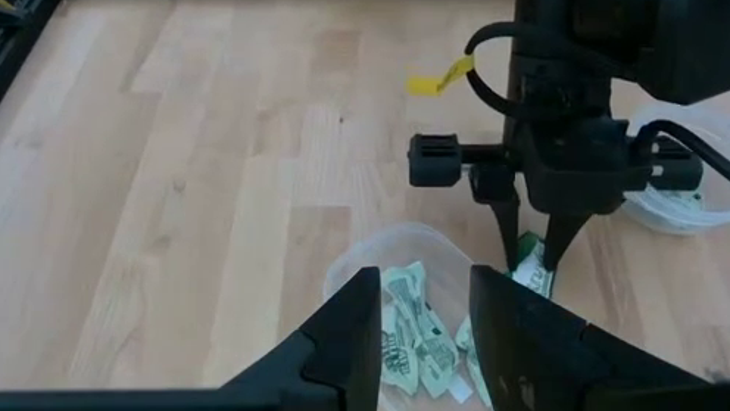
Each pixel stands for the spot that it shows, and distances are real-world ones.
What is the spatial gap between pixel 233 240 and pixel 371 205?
0.113 meters

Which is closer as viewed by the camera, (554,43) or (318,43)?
(554,43)

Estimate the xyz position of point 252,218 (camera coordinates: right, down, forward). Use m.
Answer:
(-0.091, 0.011, 0.388)

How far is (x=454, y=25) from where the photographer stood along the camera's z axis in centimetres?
50.2

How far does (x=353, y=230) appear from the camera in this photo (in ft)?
1.243

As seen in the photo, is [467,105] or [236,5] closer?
[467,105]

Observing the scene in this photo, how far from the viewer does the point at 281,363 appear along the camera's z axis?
65 millimetres

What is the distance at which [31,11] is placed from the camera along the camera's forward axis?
0.510 meters

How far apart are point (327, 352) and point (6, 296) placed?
398mm

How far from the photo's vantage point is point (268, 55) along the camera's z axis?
48.9 cm

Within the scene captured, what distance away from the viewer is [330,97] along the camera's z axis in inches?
17.90

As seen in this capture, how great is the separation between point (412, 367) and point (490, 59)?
31.3 centimetres

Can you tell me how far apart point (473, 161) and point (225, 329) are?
0.685 ft

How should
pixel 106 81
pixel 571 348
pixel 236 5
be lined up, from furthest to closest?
pixel 236 5, pixel 106 81, pixel 571 348

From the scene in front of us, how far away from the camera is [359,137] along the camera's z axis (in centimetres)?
42.8

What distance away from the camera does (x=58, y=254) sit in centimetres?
37.8

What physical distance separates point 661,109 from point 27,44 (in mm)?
630

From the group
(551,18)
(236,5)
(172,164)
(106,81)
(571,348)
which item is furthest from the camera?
(236,5)

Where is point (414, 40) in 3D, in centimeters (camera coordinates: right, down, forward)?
(5.2, -17.2, 49.3)

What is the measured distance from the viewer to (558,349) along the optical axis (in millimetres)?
66

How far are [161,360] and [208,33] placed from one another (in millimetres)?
342

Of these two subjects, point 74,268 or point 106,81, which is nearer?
point 74,268

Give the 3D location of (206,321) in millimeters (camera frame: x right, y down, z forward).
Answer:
(-113, 83, 346)
